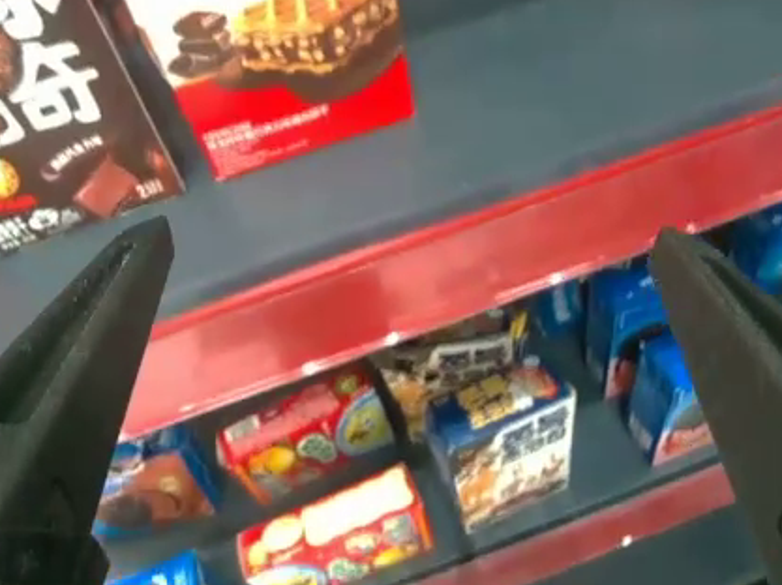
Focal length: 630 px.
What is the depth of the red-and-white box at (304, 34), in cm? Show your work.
Actual size ≈ 9.6 cm
Endpoints: (155, 57), (398, 21)
Size in the image = √((398 - 155)² + (57 - 21)²) = 246 px
Depth = focal length · actual size / size in the image = 630 · 9.6 / 246 = 24.6 cm
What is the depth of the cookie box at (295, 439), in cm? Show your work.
Actual size ≈ 14.3 cm
Endpoints: (233, 471), (377, 399)
Size in the image = √((377 - 233)² + (471 - 399)²) = 161 px
Depth = focal length · actual size / size in the image = 630 · 14.3 / 161 = 56.0 cm
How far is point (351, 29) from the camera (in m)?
0.248
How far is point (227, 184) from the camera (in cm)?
27.9
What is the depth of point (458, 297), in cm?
25.0
